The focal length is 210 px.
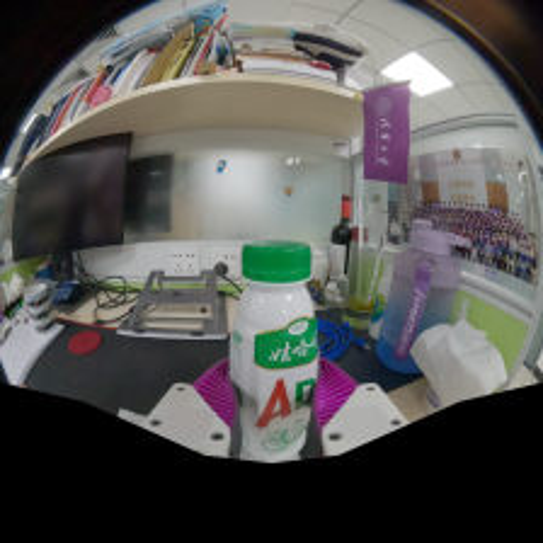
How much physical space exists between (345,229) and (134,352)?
1.831 ft

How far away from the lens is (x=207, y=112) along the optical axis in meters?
0.382

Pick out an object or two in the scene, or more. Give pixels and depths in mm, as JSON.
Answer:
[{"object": "cluttered desk", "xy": [122, 364], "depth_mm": 243}]

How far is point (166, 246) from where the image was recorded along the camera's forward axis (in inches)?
20.81

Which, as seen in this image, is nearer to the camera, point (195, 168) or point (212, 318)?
point (212, 318)

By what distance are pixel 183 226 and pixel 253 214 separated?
205mm

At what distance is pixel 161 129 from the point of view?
0.424m

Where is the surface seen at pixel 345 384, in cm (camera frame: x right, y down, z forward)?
(3.9, 6.0, 9.6)

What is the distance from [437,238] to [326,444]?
0.277m

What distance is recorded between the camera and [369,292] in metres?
0.404

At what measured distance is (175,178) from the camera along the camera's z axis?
1.688 ft

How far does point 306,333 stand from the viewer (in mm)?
98

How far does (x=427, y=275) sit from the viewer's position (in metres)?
0.205

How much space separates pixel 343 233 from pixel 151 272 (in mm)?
510

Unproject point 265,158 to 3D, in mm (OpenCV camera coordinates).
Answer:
(-21, -315, 540)

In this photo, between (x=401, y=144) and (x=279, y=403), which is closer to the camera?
(x=279, y=403)

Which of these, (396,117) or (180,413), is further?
(396,117)

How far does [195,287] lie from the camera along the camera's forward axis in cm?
56.5
